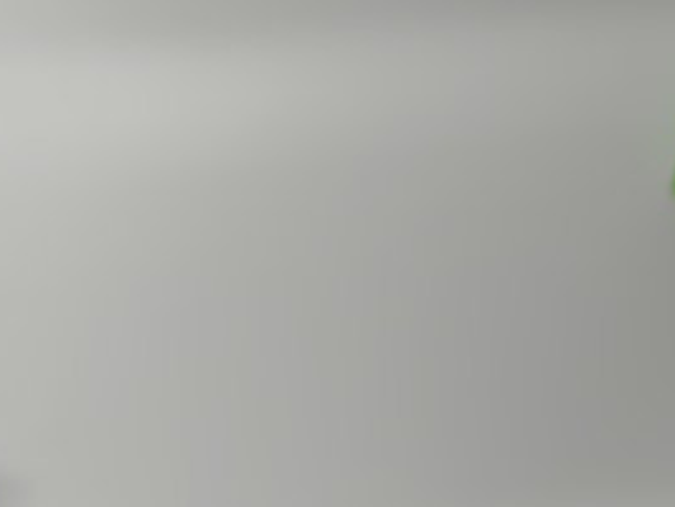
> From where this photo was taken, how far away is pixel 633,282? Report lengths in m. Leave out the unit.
0.401
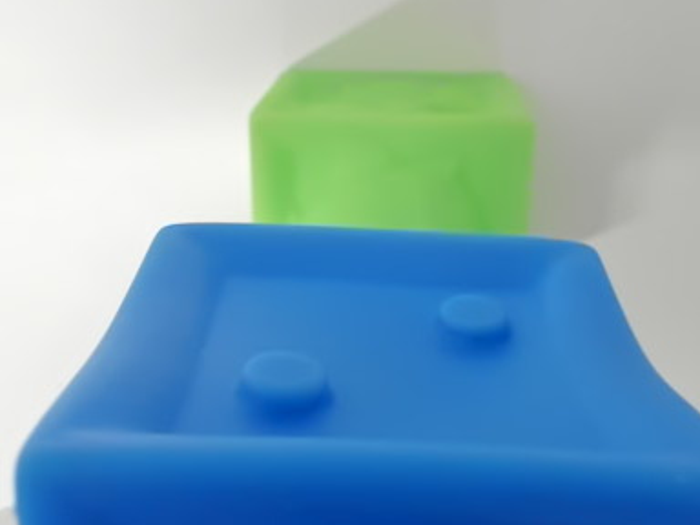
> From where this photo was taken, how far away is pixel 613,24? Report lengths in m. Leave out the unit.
0.210
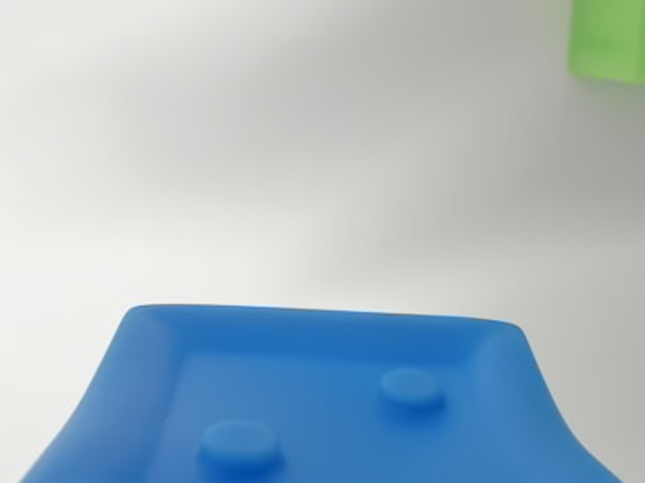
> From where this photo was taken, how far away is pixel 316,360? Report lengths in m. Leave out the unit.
0.099
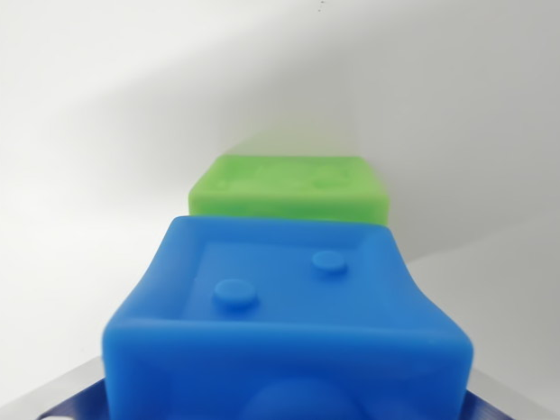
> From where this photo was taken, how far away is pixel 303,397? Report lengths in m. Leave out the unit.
0.071
